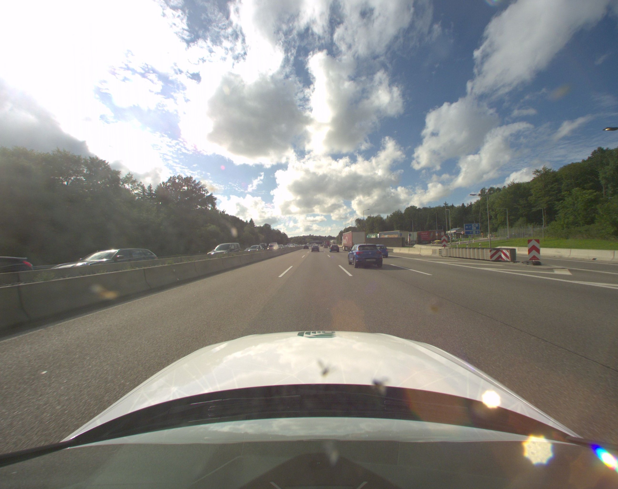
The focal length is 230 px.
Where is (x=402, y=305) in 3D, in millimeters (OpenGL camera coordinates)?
(2149, -1489, -5560)

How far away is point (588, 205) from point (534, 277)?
4891 centimetres

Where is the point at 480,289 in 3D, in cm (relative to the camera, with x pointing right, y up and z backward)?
(525, -144, -726)

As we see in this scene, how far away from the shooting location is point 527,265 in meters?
13.5

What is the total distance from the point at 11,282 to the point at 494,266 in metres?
20.2

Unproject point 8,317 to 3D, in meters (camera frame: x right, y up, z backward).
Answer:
(-6.09, -1.47, -4.63)

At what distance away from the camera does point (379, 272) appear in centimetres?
1211

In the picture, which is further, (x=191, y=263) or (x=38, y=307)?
(x=191, y=263)

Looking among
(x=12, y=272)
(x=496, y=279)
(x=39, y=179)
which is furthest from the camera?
(x=39, y=179)

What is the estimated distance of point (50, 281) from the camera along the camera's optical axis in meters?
5.60

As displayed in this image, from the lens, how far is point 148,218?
62.4 m

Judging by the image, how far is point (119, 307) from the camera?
5.98m

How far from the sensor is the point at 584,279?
8764 mm

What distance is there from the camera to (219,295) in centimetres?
718

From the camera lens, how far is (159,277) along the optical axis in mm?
9145

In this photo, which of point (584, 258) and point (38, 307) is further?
point (584, 258)

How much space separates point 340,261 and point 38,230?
144 ft

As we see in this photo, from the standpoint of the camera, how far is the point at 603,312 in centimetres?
475

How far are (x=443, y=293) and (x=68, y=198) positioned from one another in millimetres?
58059

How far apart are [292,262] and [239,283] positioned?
1070 centimetres

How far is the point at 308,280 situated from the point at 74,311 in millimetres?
7138

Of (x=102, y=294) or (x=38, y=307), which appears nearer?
(x=38, y=307)

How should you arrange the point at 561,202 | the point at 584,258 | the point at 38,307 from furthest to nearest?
the point at 561,202
the point at 584,258
the point at 38,307
